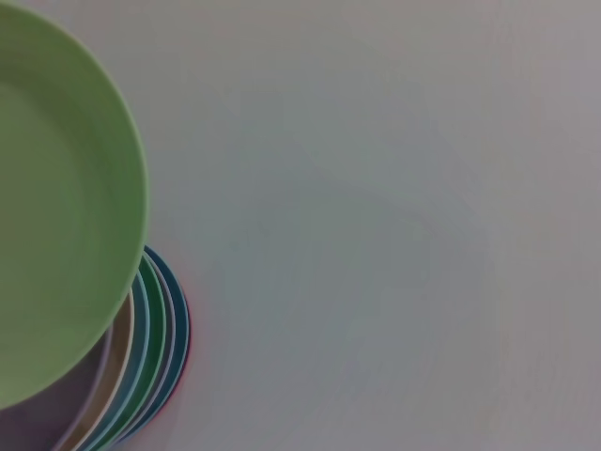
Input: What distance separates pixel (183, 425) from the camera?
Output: Around 509 millimetres
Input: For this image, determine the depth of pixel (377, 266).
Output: Around 520 millimetres
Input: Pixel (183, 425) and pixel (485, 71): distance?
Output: Around 431 millimetres
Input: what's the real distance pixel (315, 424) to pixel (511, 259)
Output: Around 225 millimetres
